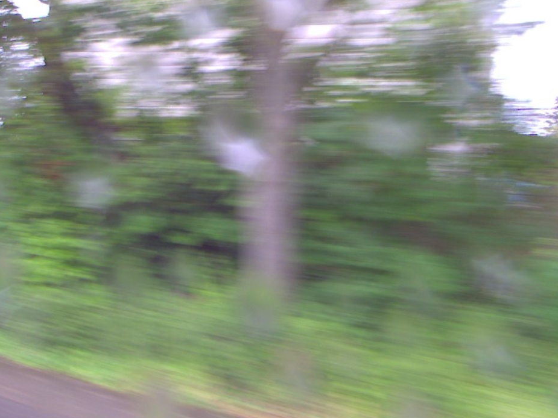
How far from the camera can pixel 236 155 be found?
25.2ft

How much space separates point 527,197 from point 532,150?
0.60m

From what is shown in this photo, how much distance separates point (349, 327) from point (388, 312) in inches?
17.5

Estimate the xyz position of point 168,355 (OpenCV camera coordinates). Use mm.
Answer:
(-1100, 1401, 5747)

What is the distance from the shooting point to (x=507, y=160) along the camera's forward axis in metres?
6.94

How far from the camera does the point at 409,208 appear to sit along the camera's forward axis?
6.46 metres

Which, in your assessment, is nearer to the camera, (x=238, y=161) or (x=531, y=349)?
(x=531, y=349)

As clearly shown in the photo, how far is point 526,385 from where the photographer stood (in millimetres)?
6179

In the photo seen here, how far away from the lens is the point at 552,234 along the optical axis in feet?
25.8

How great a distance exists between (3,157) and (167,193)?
8.84ft

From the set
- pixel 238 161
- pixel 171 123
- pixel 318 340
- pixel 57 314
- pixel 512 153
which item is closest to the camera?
pixel 318 340

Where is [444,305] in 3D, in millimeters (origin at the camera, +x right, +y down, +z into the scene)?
(1958, 1126, 7425)

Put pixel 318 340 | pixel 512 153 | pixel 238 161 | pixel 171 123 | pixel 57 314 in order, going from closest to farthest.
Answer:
pixel 318 340 → pixel 57 314 → pixel 512 153 → pixel 238 161 → pixel 171 123

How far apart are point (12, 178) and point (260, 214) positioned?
382cm

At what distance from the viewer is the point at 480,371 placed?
245 inches

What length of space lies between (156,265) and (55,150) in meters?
2.21

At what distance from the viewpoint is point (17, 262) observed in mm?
6823

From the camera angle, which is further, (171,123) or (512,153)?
(171,123)

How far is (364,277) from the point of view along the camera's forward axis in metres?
6.62

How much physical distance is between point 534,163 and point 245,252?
11.2ft

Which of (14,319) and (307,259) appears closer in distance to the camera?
(14,319)

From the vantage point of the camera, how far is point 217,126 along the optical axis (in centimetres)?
848

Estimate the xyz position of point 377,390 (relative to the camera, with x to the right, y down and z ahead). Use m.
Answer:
(0.89, 1.61, 5.54)
